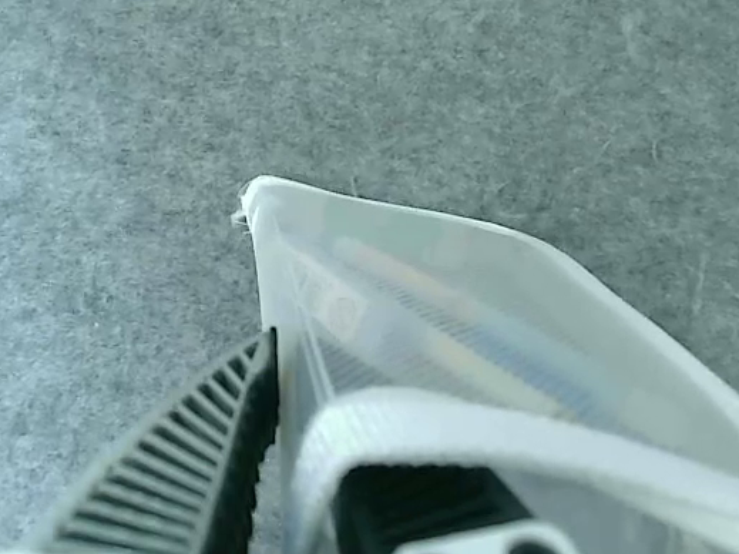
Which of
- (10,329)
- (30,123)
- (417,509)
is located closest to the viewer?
(417,509)

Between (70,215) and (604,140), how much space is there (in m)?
0.270

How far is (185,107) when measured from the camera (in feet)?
1.062

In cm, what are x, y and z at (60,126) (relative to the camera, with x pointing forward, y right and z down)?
(31.4, -15.2, -7.4)

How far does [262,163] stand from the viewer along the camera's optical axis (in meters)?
0.318

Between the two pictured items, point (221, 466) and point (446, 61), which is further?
point (446, 61)

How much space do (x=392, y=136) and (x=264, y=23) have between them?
0.309 ft

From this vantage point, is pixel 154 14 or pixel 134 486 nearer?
pixel 134 486

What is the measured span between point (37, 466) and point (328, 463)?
0.720 ft

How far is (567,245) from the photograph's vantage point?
320mm

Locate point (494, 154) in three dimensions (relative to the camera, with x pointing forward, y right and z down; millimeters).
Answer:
(332, 64, -63)

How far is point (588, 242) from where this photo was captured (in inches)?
12.68

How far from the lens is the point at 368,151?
0.325 m

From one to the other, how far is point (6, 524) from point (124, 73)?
0.713ft

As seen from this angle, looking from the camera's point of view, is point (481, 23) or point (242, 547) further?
point (481, 23)

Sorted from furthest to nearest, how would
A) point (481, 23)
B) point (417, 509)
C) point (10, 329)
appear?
point (481, 23)
point (10, 329)
point (417, 509)

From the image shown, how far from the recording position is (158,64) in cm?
33.0

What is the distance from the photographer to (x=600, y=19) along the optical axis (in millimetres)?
365

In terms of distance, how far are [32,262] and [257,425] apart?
22.6cm

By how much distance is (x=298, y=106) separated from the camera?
1.082 feet

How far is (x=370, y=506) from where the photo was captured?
0.299 ft

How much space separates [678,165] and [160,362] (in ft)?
0.908

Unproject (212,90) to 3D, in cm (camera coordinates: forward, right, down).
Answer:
(32.8, -8.0, -9.6)
